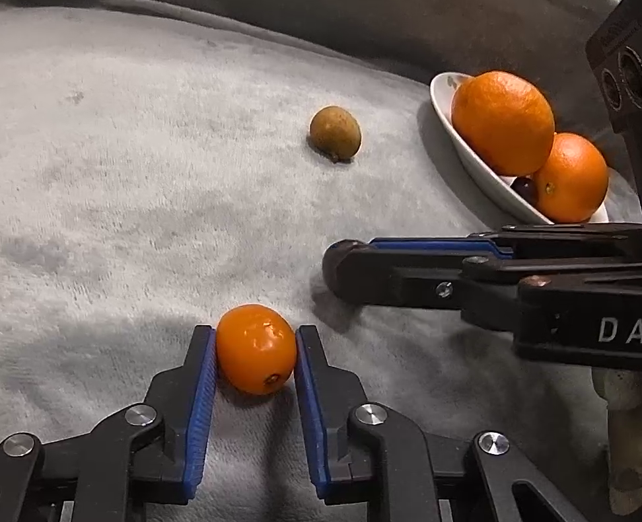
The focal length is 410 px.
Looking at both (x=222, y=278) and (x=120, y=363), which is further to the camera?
(x=222, y=278)

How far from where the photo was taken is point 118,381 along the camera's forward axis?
0.356 ft

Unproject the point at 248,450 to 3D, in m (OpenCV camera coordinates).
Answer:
(-0.020, 0.058, 0.113)

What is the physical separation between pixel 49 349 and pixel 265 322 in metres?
0.07

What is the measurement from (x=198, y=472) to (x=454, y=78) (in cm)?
32.7

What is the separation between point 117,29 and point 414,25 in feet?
0.77

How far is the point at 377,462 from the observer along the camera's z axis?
0.07 m

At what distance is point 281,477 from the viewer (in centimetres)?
11.2

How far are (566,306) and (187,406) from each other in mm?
85

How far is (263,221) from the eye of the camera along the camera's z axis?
0.568 feet

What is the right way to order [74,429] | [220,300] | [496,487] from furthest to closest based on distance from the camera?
[220,300] > [74,429] > [496,487]

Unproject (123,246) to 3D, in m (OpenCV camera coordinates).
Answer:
(-0.073, -0.005, 0.138)

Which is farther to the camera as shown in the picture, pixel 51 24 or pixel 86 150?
pixel 51 24

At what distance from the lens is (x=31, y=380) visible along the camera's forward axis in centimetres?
9.5

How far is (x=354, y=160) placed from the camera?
0.22 meters

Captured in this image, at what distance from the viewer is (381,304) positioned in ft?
0.45

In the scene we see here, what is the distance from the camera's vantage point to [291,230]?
176 mm

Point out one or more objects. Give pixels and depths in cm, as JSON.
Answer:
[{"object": "brown kiwi-like fruit", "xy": [335, 133], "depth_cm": 20.6}, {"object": "small orange mandarin", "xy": [255, 357], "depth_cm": 10.7}]
